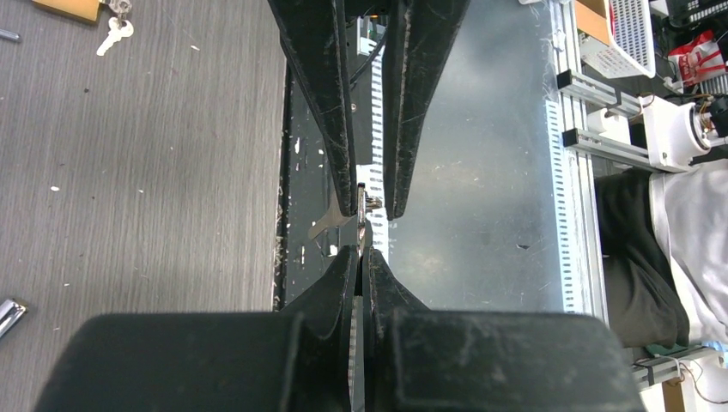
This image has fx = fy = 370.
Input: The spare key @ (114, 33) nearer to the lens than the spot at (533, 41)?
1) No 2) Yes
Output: 2)
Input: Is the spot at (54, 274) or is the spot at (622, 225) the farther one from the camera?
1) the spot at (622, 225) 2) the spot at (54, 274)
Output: 1)
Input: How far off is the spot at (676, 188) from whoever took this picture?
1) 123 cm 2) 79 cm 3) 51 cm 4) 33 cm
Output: 2)
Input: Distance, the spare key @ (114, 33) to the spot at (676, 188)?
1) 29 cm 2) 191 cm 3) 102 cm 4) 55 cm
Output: 3)
